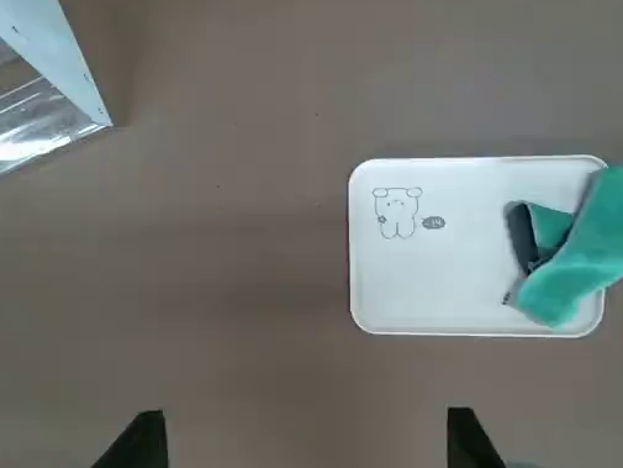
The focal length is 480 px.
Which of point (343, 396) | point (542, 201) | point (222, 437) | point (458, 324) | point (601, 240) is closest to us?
point (601, 240)

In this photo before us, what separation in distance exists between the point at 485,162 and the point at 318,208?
0.208 metres

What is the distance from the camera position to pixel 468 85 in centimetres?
54.9

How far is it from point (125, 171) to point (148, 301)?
0.582 ft

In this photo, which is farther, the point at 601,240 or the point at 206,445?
the point at 206,445

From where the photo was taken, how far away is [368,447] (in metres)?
0.640

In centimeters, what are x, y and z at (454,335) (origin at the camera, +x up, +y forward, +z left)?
(-12.8, 59.1, -18.1)

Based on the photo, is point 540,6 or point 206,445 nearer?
point 540,6

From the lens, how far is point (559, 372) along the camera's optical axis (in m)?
0.581

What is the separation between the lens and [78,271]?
2.201 ft

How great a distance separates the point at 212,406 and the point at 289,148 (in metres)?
0.372

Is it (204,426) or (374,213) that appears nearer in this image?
(374,213)

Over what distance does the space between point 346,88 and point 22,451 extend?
28.07 inches

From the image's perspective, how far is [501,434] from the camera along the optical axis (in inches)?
23.84

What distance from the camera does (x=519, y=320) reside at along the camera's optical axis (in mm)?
576

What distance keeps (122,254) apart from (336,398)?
34.6 cm

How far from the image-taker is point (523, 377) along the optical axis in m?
0.589

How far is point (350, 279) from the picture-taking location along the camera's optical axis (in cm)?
60.1

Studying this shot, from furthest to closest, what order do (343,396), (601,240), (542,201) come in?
(343,396)
(542,201)
(601,240)

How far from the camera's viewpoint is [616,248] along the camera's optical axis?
50.5 cm

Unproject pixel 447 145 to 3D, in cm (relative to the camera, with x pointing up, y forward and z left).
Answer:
(10.6, 56.3, -16.2)

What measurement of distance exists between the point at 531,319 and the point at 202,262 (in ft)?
1.392

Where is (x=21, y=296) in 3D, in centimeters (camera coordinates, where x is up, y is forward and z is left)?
(-9.0, 69.3, 41.0)
